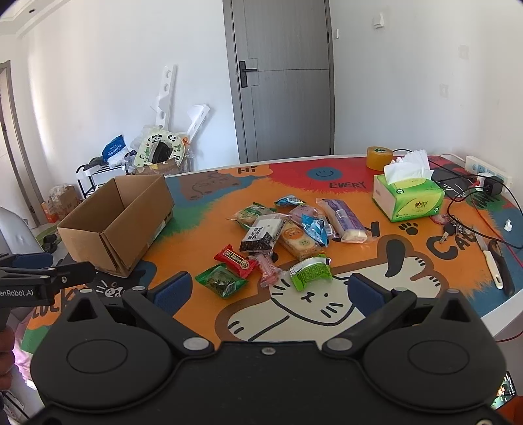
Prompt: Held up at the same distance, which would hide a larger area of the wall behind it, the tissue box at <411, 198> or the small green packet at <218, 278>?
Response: the tissue box

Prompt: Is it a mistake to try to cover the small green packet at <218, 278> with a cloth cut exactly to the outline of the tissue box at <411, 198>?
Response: no

